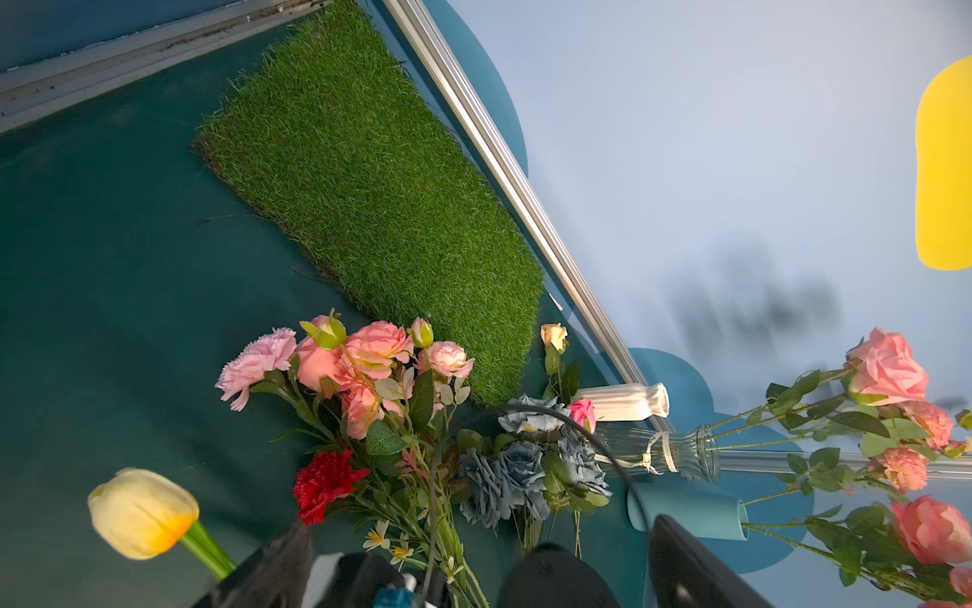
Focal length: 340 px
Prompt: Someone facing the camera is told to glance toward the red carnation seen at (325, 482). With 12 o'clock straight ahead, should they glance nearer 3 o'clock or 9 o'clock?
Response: 3 o'clock

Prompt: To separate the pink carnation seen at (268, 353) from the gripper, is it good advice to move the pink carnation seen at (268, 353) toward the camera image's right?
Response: no

